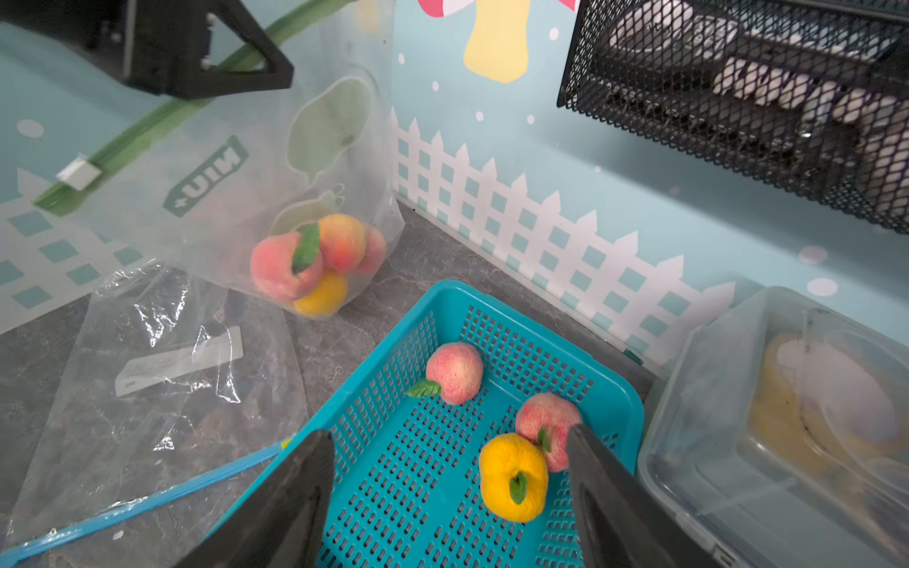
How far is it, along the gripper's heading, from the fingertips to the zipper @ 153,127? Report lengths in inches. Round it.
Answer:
5 in
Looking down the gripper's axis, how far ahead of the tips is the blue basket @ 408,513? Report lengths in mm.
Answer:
135 mm
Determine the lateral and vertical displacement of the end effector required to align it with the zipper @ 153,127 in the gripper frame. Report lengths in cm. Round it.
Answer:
Left: 17 cm; up: 8 cm
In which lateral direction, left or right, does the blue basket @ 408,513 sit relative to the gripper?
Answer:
Left
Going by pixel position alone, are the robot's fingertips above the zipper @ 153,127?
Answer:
No
